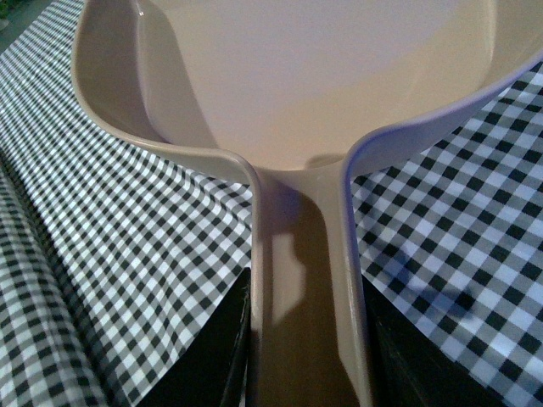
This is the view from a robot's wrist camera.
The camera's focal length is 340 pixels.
### Is it the case that the surface at (x=76, y=144) lies farther from the camera than the surface at (x=258, y=301)? Answer yes or no.
Yes

### So how far away from us is the surface at (x=488, y=204) in this picture?
24.8cm

### Please report the distance between the lens and the surface at (x=86, y=357).
33.5cm

### Measure the surface at (x=265, y=223) to the surface at (x=76, y=144), straight line.
53.4cm

### Could you estimate how far the surface at (x=369, y=38) is from the camera?
17.9cm

